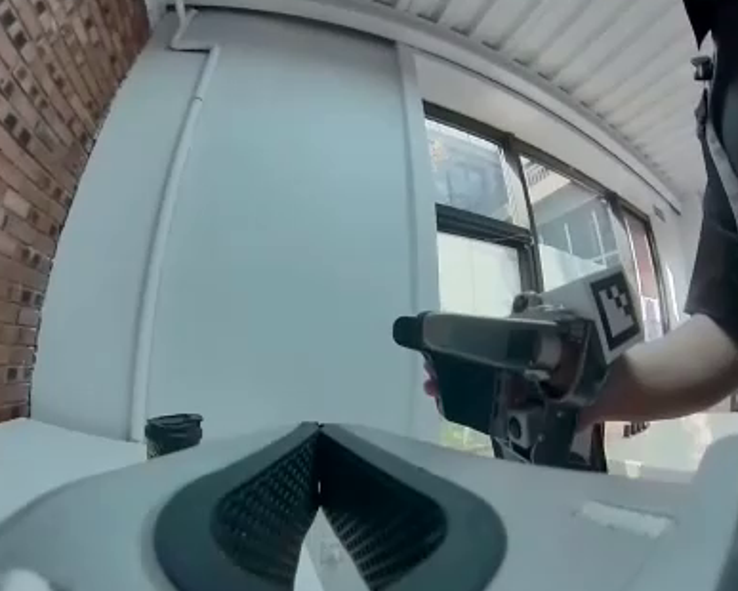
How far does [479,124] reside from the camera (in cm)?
179.8

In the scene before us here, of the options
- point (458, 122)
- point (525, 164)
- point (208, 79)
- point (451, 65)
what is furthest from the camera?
point (525, 164)

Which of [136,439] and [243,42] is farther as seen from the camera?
[243,42]

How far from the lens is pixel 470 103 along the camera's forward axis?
1647 mm

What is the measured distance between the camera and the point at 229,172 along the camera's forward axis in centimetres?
86.4

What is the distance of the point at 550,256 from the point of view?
1.86m

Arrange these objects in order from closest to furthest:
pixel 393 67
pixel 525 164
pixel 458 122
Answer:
pixel 393 67, pixel 458 122, pixel 525 164

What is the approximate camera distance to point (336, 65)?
3.696ft

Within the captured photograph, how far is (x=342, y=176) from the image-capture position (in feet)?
3.34

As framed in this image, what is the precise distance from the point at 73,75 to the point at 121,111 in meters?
0.28

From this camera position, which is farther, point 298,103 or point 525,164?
point 525,164

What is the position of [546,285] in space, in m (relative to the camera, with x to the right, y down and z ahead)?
(1.154, -0.060, 1.790)

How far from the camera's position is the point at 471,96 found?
1583 mm

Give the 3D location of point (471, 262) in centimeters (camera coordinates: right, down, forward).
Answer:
(57.2, -18.1, 159.0)

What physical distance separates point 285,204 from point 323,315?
398 millimetres

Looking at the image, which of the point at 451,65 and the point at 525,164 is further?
the point at 525,164

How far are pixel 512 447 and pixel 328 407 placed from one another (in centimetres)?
72.7

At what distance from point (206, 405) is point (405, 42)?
6.368 ft

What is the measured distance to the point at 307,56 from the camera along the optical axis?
108.3 cm

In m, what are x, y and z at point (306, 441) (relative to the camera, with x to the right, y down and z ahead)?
(-0.021, 0.052, 0.095)

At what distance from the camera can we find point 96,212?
0.67 metres

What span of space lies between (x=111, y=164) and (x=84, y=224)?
242 millimetres

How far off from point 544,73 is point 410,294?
1957 mm
